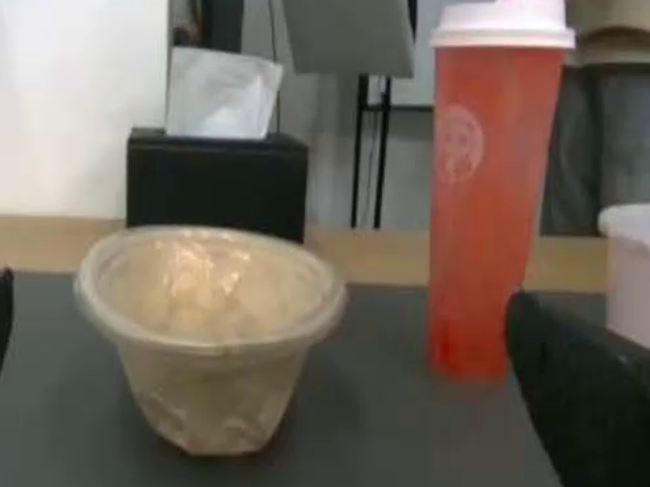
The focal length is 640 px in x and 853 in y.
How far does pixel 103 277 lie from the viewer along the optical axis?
1.172 ft

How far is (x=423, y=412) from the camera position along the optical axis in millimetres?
417

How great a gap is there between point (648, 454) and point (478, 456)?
29.5 cm

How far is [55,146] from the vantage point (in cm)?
78.8

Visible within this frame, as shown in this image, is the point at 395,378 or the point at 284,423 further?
the point at 395,378

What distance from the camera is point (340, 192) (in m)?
3.053

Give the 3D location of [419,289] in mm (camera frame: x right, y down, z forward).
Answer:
(88, 35, 648)

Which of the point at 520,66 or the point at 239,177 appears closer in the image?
the point at 520,66

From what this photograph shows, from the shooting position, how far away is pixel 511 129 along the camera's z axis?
0.424m

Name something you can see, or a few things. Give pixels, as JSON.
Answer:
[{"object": "beige bowl", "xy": [209, 336]}]

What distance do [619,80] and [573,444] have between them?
1.250 metres

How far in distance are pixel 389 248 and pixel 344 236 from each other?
0.064 metres

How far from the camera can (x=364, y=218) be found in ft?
9.933

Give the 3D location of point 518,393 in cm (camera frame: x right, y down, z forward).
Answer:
(12.6, 7.6, 45.1)

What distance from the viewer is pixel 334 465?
1.155ft

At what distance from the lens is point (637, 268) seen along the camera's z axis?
418 millimetres

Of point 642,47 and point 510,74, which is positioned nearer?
point 510,74

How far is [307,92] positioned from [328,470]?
8.806 ft
